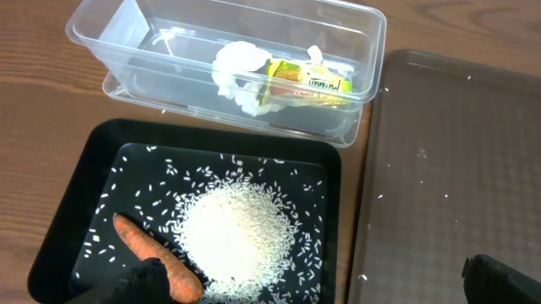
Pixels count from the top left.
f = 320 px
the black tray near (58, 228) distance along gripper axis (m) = 0.172
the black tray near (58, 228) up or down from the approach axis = down
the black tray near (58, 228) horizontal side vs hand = left
